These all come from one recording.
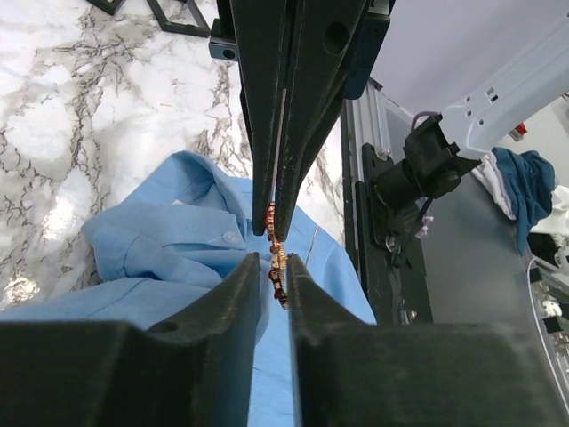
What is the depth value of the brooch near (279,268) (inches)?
5.6 inches.
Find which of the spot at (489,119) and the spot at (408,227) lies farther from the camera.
The spot at (408,227).
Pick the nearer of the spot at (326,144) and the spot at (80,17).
The spot at (80,17).
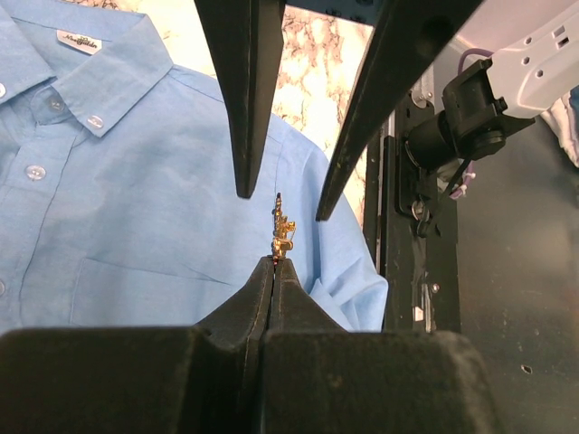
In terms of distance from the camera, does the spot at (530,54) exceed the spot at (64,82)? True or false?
True.
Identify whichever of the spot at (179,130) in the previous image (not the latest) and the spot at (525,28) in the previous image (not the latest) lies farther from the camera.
The spot at (525,28) in the previous image (not the latest).
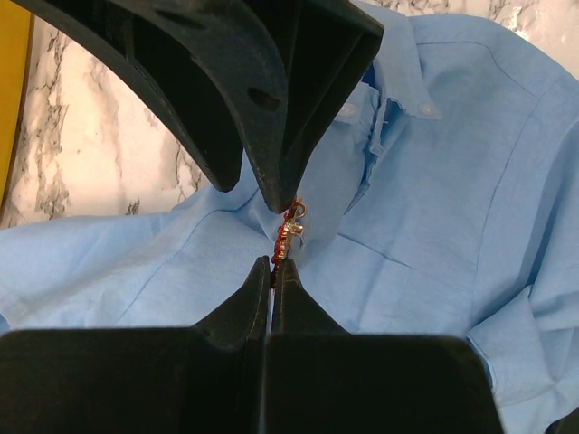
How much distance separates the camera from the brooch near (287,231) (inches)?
5.5 inches.
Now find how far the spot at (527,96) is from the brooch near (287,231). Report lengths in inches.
9.5 inches.
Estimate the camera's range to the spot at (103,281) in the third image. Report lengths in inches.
8.8 inches.
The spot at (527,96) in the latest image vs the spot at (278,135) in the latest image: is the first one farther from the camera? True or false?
True.
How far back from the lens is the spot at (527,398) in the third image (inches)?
9.7 inches.
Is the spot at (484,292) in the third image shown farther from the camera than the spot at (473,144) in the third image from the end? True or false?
False.
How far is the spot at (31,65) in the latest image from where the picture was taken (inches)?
14.0 inches.
